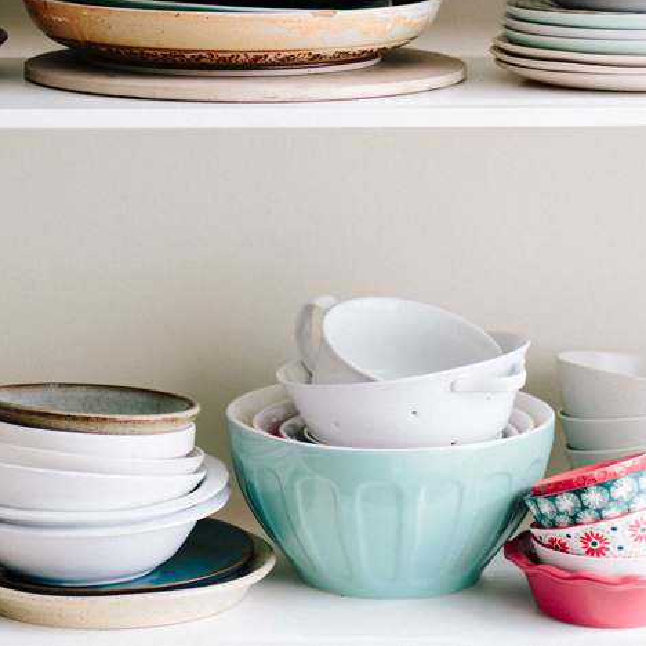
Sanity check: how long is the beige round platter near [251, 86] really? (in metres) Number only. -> 0.35
